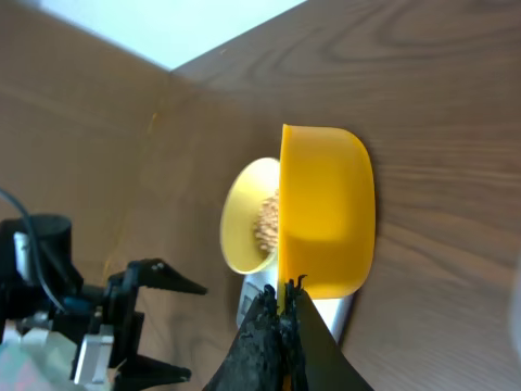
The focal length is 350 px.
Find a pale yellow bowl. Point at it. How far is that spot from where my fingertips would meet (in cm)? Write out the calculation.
Where the fingertips would meet: at (270, 323), depth ≈ 9.5 cm
Pale yellow bowl: at (256, 185), depth ≈ 40.0 cm
Ahead = object depth - fingertip depth = 40.0 - 9.5 = 30.5 cm
Right of the fingertips ≈ -1.7 cm
Down from the fingertips ≈ -4.5 cm
Distance = sqrt(ahead^2 + right^2 + down^2) = sqrt(30.5^2 + (-1.7)^2 + (-4.5)^2) = 30.9 cm
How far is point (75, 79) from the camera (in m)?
0.92
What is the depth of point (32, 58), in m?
0.87
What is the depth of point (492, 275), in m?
0.25
